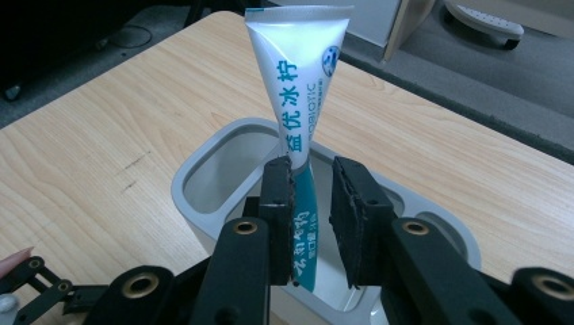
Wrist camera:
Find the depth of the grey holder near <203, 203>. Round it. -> 19 cm
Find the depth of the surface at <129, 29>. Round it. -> 148 cm
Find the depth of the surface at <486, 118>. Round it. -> 117 cm
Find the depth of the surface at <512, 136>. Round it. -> 112 cm
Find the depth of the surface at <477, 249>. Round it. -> 14 cm
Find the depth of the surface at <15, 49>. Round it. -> 106 cm
